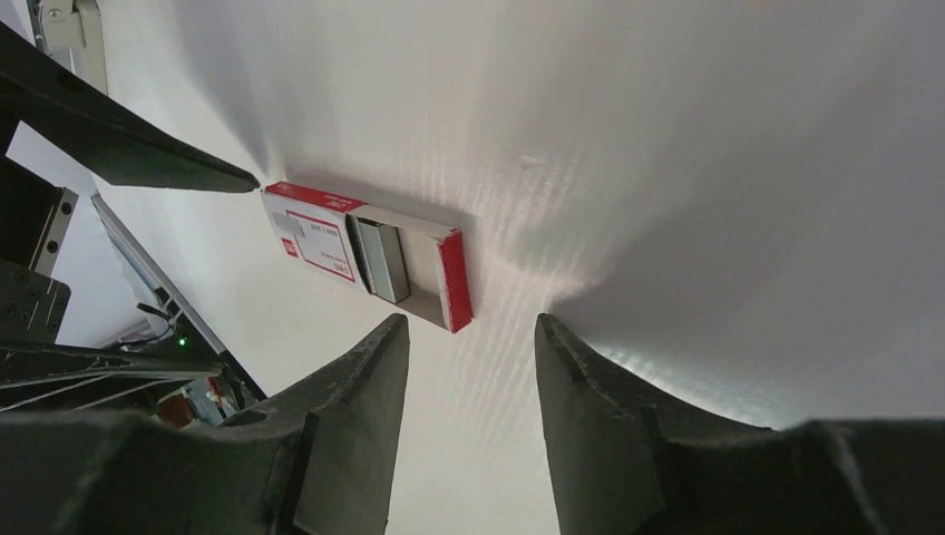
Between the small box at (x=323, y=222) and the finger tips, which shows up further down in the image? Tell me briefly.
The finger tips are further down in the image.
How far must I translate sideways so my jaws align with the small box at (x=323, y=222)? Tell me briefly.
2.4 inches to the left, roughly.
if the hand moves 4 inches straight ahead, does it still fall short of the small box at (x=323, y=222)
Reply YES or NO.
NO
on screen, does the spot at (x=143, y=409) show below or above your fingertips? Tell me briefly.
In the picture, the spot at (x=143, y=409) is below the fingertips.
